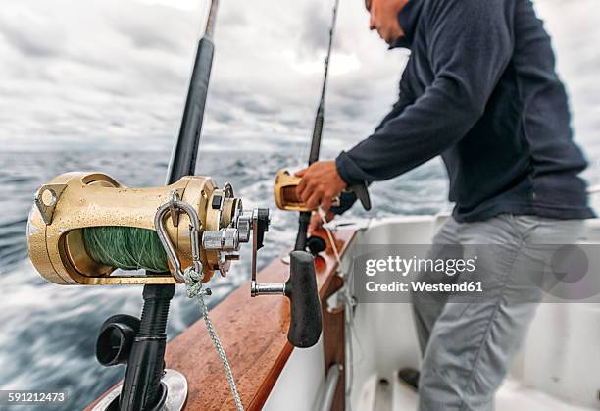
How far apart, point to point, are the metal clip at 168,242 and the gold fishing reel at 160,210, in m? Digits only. 0.024
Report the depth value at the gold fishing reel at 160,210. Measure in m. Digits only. 0.282
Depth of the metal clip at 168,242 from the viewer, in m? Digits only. 0.282
